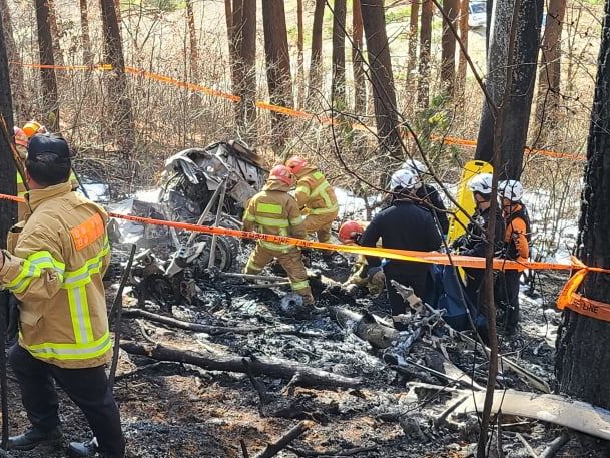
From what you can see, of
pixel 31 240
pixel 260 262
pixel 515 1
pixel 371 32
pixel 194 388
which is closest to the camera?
pixel 515 1

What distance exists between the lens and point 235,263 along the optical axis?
859cm

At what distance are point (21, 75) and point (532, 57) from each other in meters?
8.55

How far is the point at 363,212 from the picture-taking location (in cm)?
1128

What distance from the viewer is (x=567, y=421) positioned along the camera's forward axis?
155 inches

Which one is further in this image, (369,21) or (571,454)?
(369,21)

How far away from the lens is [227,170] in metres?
9.10

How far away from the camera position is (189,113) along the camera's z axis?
12.4m

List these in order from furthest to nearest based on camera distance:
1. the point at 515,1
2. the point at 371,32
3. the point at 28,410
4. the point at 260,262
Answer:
the point at 371,32 > the point at 260,262 > the point at 28,410 > the point at 515,1

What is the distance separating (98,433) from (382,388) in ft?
7.42

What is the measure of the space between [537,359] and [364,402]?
206 cm

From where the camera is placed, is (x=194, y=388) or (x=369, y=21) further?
(x=369, y=21)

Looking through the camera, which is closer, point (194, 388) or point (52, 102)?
point (194, 388)

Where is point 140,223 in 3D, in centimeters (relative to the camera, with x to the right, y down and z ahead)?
(-185, -6, 824)

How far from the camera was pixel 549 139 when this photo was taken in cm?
1100

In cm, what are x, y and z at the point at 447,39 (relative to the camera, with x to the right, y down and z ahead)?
(350, -466, 1806)

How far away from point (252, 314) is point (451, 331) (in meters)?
2.08

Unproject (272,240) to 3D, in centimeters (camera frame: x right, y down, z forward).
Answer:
(-30, 10, 675)

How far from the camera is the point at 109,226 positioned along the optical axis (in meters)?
8.09

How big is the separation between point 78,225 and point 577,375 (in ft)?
9.22

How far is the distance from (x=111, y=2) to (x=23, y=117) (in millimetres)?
3010

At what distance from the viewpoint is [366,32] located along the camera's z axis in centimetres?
1137

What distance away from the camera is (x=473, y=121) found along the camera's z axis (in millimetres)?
15630
